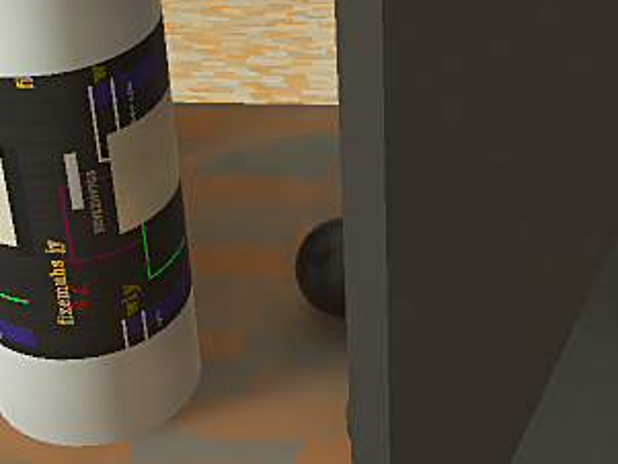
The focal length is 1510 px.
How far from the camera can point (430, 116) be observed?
0.871 ft

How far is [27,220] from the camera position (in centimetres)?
48.4

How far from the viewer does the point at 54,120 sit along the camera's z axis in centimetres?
46.2

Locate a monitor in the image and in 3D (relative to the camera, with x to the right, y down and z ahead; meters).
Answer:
(530, 116), at (0.049, -0.026, 0.333)

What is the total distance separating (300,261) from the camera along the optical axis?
57.6cm

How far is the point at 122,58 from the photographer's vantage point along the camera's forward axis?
0.463m

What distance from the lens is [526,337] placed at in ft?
1.239

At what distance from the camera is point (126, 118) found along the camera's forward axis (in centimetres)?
47.4

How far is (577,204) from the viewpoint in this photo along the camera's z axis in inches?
15.84
